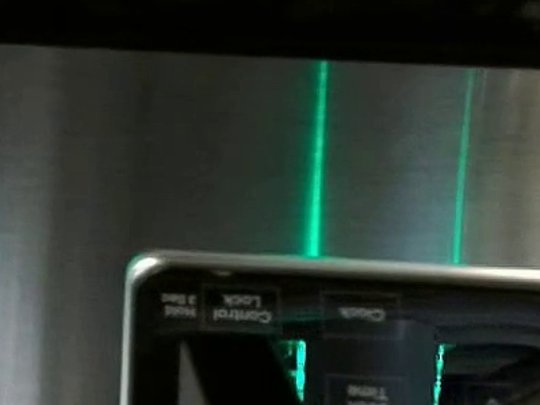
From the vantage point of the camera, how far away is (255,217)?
248 mm

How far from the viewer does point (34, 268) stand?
0.232 metres

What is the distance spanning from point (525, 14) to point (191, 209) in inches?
5.53

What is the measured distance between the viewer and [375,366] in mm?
239

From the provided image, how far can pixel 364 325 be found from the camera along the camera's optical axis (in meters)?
0.242

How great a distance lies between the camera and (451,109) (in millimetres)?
272

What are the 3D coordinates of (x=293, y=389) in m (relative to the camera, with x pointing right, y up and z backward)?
(0.003, -0.028, -0.149)

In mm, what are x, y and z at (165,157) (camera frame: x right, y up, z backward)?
(-26, 11, -251)

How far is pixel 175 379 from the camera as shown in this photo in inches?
8.94

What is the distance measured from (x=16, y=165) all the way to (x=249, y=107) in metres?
0.062

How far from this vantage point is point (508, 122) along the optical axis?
0.273 meters

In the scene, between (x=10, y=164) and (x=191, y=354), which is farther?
(x=10, y=164)

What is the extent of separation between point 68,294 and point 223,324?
0.037 metres

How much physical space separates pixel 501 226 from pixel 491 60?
51 mm

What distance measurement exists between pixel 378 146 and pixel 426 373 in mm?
59

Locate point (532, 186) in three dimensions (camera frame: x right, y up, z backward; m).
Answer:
(0.063, 0.003, -0.266)

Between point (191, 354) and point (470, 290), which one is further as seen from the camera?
point (470, 290)

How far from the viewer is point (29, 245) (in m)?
0.234

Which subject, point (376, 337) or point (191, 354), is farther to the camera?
point (376, 337)

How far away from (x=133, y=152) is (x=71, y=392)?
6.4cm

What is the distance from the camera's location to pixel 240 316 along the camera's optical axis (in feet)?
0.780
